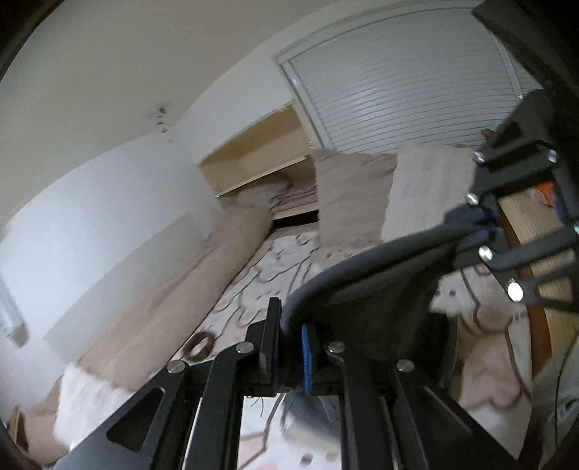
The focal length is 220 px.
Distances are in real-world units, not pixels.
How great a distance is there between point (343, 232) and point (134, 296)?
106.4 cm

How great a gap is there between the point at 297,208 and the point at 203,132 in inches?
28.53

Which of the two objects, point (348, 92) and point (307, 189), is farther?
point (307, 189)

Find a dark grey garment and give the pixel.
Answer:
[376,303]

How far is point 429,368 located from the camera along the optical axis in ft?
0.835

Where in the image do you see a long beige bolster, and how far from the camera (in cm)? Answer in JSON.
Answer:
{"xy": [173, 296], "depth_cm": 89.3}

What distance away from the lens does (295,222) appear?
129.9cm

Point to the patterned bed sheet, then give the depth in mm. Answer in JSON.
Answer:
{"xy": [274, 267], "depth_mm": 986}

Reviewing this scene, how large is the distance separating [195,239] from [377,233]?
3.349ft

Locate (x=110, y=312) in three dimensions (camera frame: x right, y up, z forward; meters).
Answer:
(-0.875, -0.323, 0.807)

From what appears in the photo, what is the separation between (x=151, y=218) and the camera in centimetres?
106.5

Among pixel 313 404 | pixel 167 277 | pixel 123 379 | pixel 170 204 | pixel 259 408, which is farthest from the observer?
pixel 170 204

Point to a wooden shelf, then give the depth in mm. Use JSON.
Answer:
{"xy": [261, 155], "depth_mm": 1445}

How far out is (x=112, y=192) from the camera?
2.877 ft

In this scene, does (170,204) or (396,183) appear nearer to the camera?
(396,183)

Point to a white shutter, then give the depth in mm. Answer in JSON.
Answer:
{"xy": [405, 83], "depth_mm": 564}

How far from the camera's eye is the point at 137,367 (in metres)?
0.622

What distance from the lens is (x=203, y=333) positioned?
2.478 ft

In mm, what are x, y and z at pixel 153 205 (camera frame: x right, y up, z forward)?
(-751, 232, 1075)

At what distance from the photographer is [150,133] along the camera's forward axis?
104.1 cm

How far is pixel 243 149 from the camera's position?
147.4 cm

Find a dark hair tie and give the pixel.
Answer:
[199, 345]

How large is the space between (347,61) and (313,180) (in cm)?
69.9
